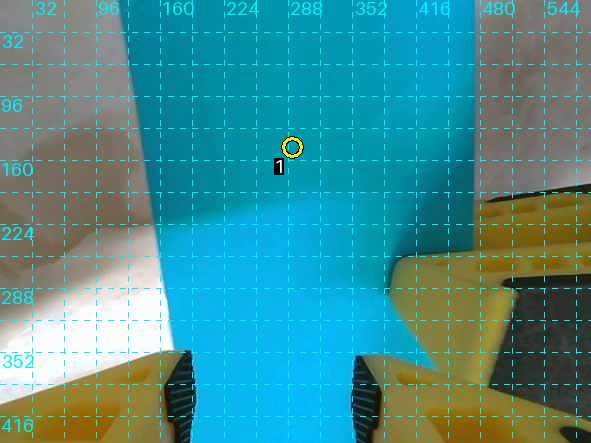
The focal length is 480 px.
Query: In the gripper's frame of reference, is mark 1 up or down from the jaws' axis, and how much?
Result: up by 28 mm
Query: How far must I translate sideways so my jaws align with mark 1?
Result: right by 5 mm
